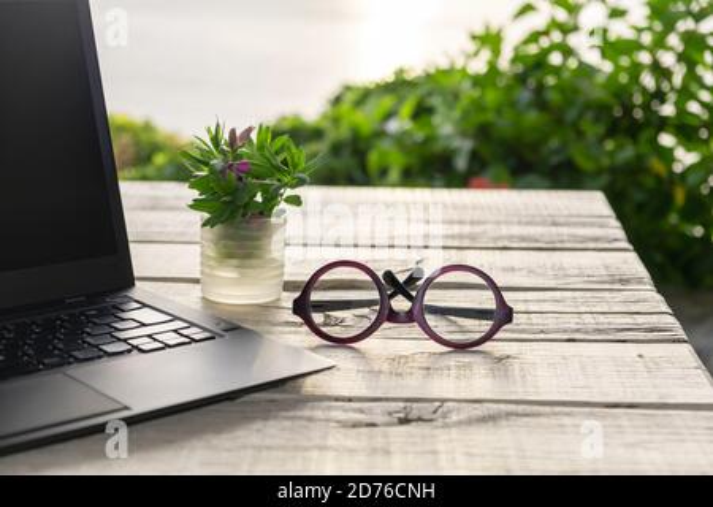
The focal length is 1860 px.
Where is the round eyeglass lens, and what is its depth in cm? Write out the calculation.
Position in the image: (344, 303)
Endpoints: (328, 333), (360, 270)
Span in pixels = sqrt((360 - 328)^2 + (333 - 270)^2) = 71 px
True span ≈ 4.4 cm
Distance = focal length * true span / span in pixels = 1860 * 4.4 / 71 = 115.3 cm
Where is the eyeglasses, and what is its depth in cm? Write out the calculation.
Position in the image: (431, 303)
Endpoints: (295, 300), (512, 309)
Span in pixels = sqrt((512 - 295)^2 + (309 - 300)^2) = 217 px
True span ≈ 13.4 cm
Distance = focal length * true span / span in pixels = 1860 * 13.4 / 217 = 114.9 cm
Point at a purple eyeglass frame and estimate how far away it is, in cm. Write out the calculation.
Position in the image: (406, 316)
Endpoints: (293, 301), (512, 311)
Span in pixels = sqrt((512 - 293)^2 + (311 - 301)^2) = 219 px
True span ≈ 13.2 cm
Distance = focal length * true span / span in pixels = 1860 * 13.2 / 219 = 112.1 cm
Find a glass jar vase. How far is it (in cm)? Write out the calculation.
Position in the image: (244, 260)
Endpoints: (208, 298), (285, 214)
Span in pixels = sqrt((285 - 208)^2 + (298 - 214)^2) = 114 px
True span ≈ 7.3 cm
Distance = focal length * true span / span in pixels = 1860 * 7.3 / 114 = 119.1 cm
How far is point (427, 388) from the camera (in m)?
1.034
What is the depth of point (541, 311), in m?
1.185
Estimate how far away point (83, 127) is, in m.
1.167
